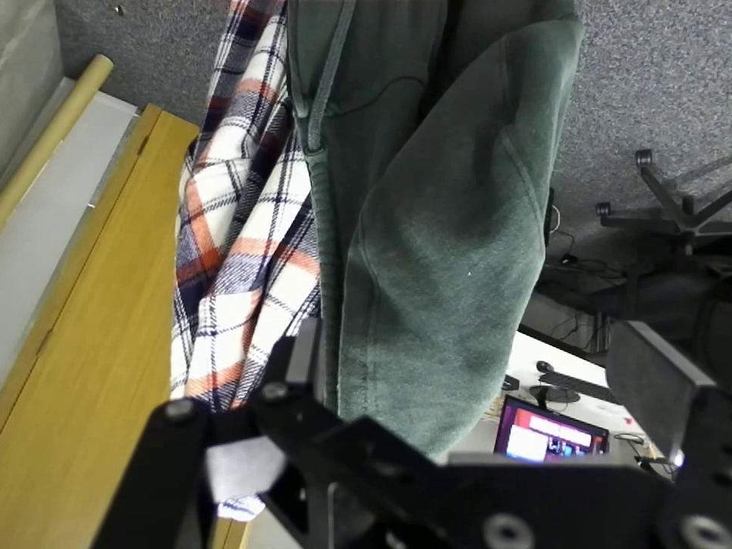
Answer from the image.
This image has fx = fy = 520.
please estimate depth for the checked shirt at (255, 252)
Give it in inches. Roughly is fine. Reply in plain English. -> The estimated depth of the checked shirt at (255, 252) from the camera is 14 inches.
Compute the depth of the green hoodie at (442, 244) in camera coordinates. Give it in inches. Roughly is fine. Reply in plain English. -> From where the picture was taken, the green hoodie at (442, 244) is about 10 inches away.
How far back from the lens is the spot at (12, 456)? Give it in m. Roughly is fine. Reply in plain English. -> The range from the camera to the spot at (12, 456) is 1.88 metres.
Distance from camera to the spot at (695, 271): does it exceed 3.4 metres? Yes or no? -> No.
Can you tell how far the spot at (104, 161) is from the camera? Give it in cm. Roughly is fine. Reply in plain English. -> The spot at (104, 161) appears at a camera distance of 235 centimetres.
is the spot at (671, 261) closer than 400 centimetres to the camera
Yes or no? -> Yes.
